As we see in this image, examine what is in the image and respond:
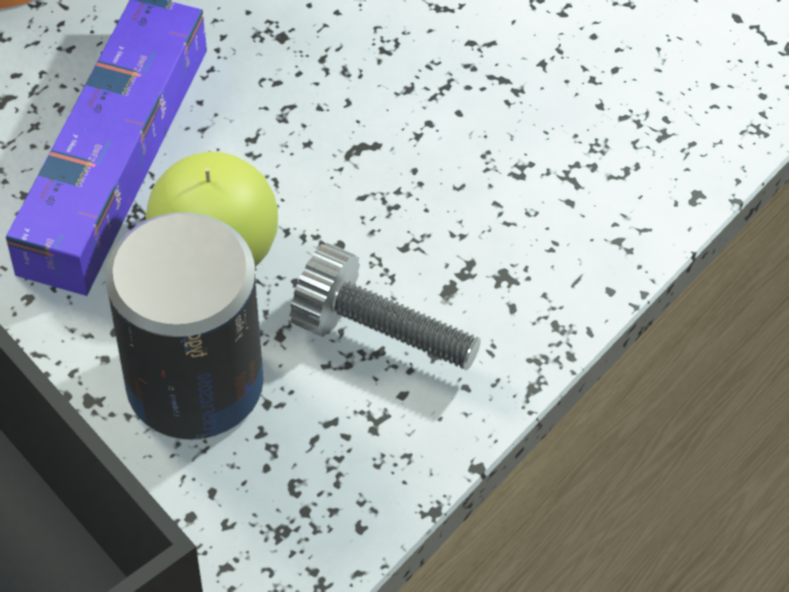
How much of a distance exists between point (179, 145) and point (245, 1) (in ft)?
0.38

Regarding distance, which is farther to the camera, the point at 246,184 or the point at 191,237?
the point at 246,184

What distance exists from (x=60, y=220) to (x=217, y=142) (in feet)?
0.40

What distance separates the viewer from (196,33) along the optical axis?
1.27m

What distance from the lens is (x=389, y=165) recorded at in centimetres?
126.0

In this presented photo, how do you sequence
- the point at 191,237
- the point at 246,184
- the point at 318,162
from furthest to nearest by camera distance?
1. the point at 318,162
2. the point at 246,184
3. the point at 191,237

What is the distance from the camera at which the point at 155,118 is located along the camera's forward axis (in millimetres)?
1242

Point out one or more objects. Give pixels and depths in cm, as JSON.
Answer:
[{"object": "can", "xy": [186, 325], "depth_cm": 106.8}, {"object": "bolt", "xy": [342, 297], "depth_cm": 117.2}]

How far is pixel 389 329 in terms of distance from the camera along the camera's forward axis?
1168 mm

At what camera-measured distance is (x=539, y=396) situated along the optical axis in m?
1.18

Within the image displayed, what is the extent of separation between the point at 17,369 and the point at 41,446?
6.6 centimetres

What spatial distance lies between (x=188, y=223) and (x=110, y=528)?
15.7cm

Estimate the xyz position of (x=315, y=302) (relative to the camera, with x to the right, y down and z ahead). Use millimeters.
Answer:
(-42, 3, 1161)

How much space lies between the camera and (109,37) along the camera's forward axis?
1.26 meters

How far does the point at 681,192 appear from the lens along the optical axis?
125.1cm

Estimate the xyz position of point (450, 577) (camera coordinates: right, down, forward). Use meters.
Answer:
(0.050, 0.251, 1.952)

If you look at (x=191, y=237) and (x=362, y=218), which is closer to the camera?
(x=191, y=237)

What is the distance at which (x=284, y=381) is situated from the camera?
1.18 meters
